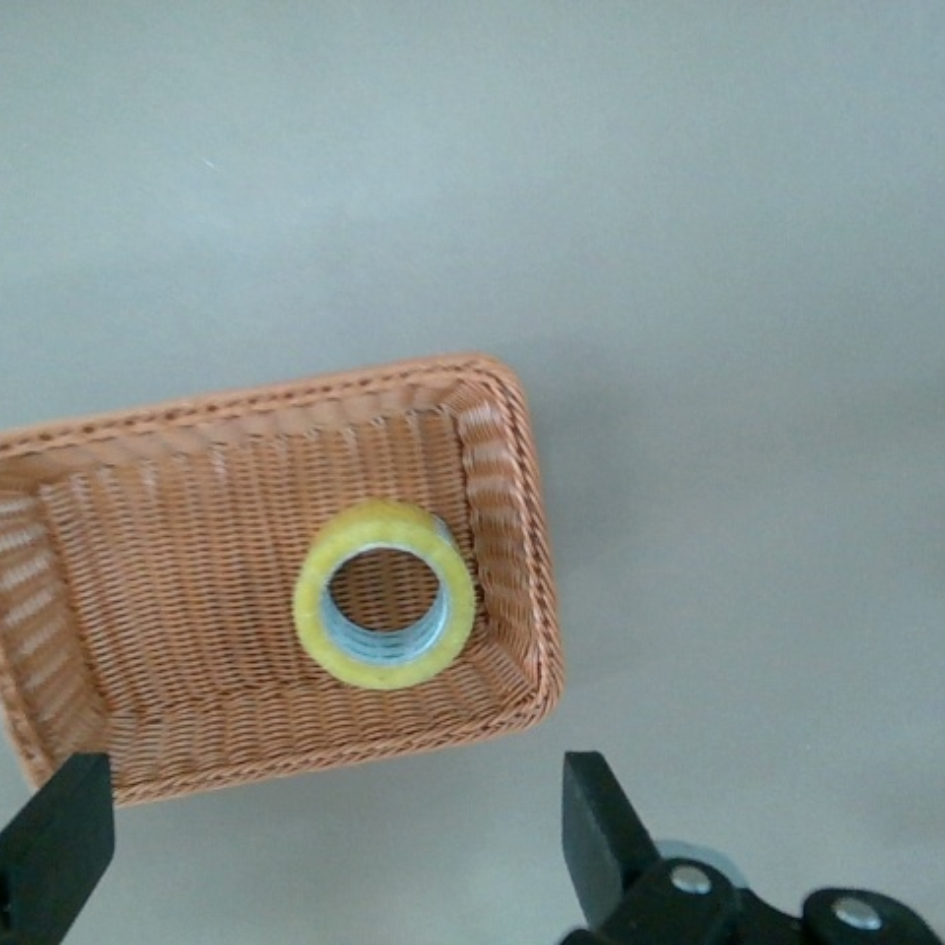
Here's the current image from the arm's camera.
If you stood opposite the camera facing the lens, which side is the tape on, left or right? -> right
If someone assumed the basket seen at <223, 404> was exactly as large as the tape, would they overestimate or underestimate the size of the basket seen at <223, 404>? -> underestimate
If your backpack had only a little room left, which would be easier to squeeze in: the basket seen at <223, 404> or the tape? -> the tape
